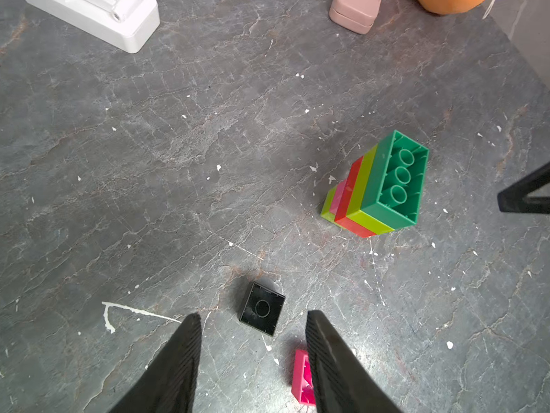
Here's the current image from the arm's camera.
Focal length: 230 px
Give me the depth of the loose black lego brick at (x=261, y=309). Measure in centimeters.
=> About 20.1cm.
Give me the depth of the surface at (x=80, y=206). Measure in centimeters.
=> About 19.8cm.
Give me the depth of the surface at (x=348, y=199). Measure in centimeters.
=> About 21.6cm.
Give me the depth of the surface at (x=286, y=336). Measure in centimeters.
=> About 22.0cm.
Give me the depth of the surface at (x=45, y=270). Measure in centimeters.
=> About 17.8cm.
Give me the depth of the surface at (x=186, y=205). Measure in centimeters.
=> About 22.5cm.
